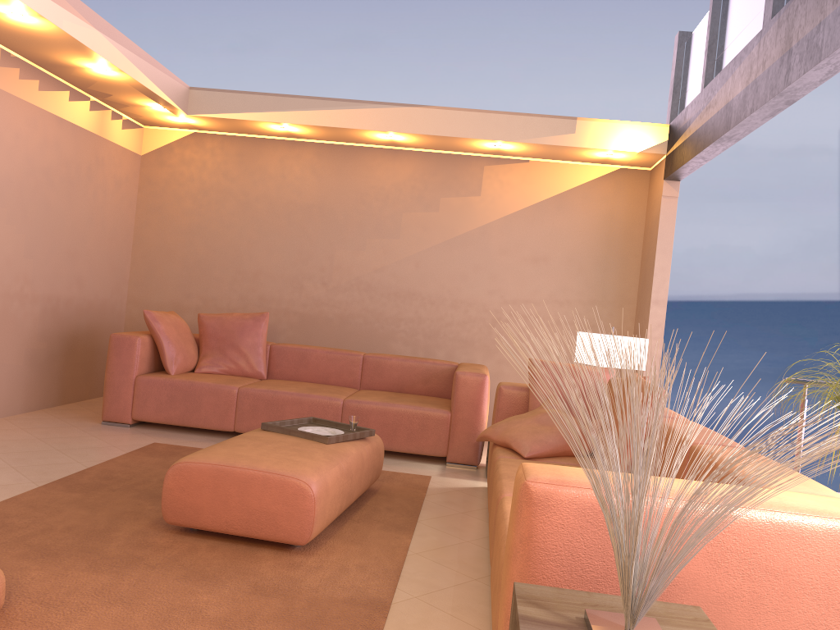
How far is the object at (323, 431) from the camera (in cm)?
377.8
